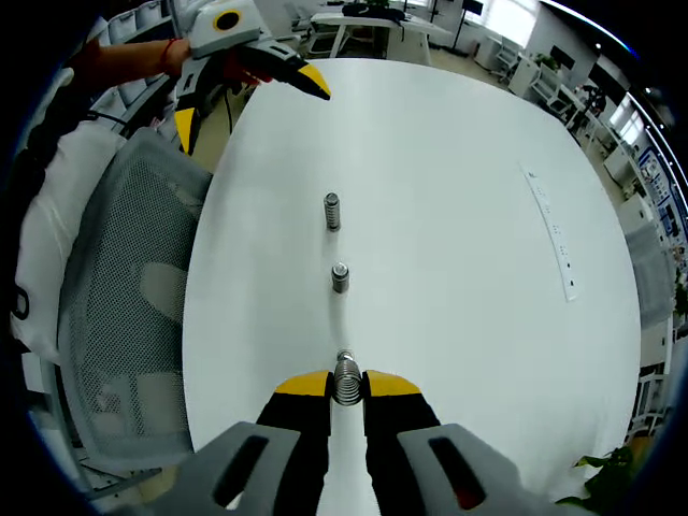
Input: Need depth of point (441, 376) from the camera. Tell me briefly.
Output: About 217 millimetres.
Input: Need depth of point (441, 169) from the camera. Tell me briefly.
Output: About 315 millimetres.
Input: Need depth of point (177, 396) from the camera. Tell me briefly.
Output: About 200 millimetres.
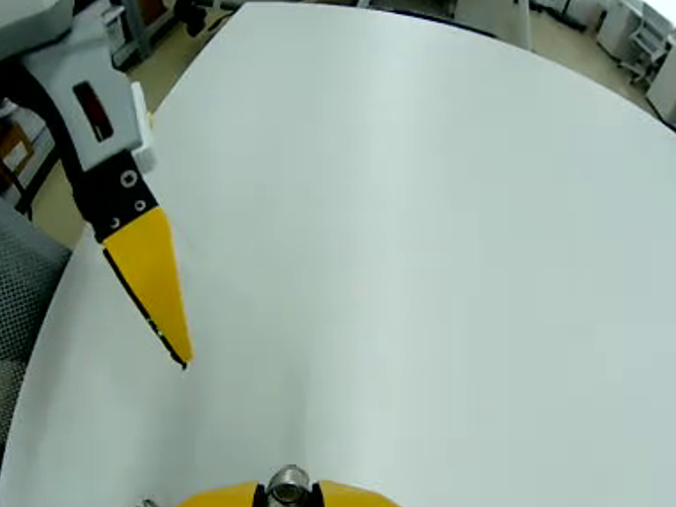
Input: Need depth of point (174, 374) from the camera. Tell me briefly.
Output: About 202 millimetres.
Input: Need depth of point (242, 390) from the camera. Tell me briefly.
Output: About 202 millimetres.
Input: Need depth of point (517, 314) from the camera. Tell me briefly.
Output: About 247 millimetres.
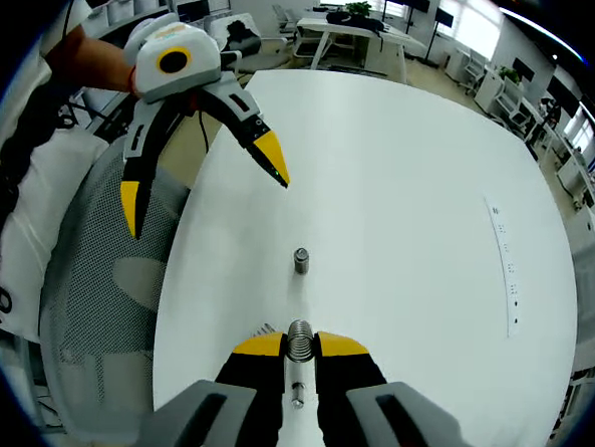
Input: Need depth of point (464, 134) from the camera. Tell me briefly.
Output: About 427 millimetres.
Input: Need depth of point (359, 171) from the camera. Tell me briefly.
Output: About 341 millimetres.
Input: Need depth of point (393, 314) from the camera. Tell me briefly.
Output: About 233 millimetres.
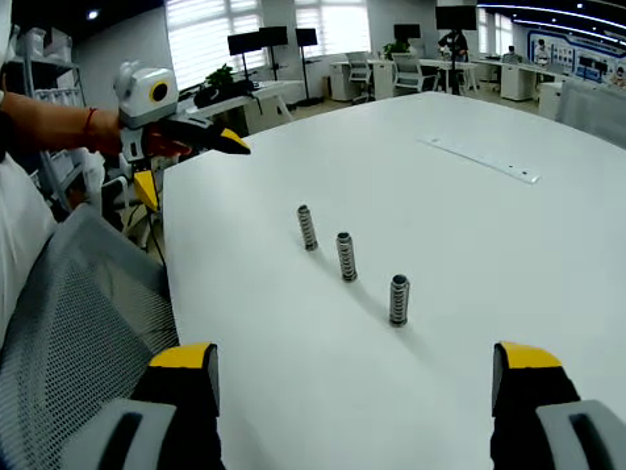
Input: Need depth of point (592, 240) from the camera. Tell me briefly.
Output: About 240 millimetres.
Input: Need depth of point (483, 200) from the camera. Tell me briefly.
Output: About 367 millimetres.
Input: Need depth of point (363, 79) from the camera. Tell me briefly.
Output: About 3923 millimetres.
